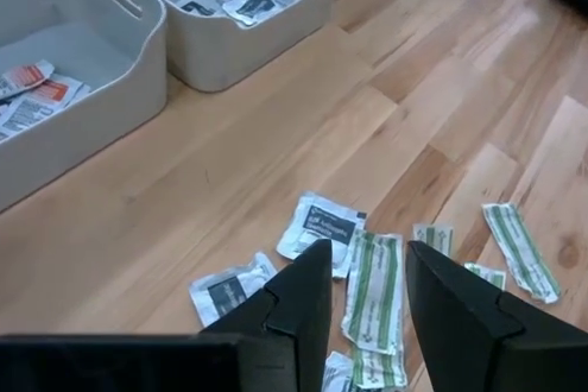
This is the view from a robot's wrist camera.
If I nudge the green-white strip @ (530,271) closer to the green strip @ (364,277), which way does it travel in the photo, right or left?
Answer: left
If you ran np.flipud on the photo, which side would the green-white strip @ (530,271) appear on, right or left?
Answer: right
